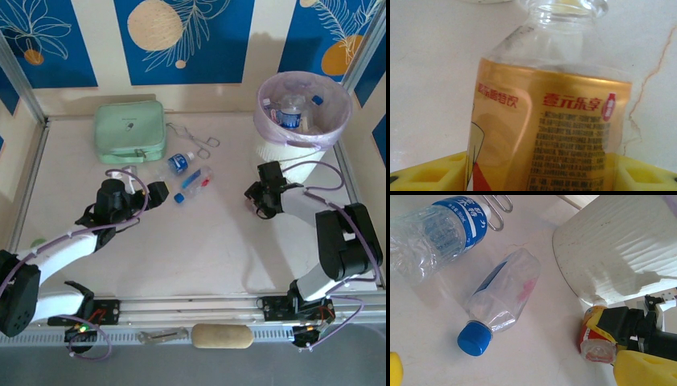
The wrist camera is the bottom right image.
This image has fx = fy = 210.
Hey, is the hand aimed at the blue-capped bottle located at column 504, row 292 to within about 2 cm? No.
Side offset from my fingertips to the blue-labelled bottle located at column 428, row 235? Approximately 6.9 cm left.
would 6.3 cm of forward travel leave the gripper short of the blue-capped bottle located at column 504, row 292 Yes.
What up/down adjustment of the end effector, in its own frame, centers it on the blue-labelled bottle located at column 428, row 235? Go 2.9 cm up.
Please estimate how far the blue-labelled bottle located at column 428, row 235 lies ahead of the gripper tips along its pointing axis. 11.7 cm ahead.
